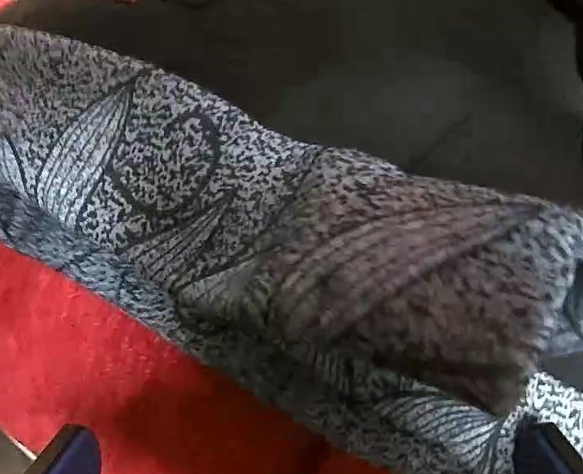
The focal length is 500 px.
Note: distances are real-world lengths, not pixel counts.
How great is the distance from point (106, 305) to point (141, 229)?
71 millimetres

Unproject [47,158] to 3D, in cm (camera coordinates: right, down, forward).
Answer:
(-5.9, -2.0, 11.0)

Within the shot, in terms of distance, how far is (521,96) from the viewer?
0.416 ft

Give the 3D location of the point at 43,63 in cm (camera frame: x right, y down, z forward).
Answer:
(-6.7, -4.8, 11.7)

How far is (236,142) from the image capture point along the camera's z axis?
11.3cm

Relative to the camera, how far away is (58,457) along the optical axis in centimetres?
8.7

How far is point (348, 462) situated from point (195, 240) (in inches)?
3.05

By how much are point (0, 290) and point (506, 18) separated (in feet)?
0.693

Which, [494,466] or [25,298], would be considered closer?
[494,466]

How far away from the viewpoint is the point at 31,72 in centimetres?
11.6

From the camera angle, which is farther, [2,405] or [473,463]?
[2,405]

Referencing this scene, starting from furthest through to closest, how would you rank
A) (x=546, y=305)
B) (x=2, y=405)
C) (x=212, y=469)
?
1. (x=2, y=405)
2. (x=212, y=469)
3. (x=546, y=305)

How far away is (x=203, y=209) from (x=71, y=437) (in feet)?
0.192

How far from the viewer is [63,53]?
0.118m

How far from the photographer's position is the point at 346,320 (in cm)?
8.0

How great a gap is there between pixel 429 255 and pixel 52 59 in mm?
108

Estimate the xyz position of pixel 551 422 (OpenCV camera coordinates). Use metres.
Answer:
(0.058, 0.040, 0.093)

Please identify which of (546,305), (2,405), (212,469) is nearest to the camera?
(546,305)

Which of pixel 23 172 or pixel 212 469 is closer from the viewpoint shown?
pixel 23 172

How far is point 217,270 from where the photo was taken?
0.340 feet

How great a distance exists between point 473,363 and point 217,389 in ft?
0.328

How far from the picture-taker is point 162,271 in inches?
4.24

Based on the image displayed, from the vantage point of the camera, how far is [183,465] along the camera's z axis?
14.4cm
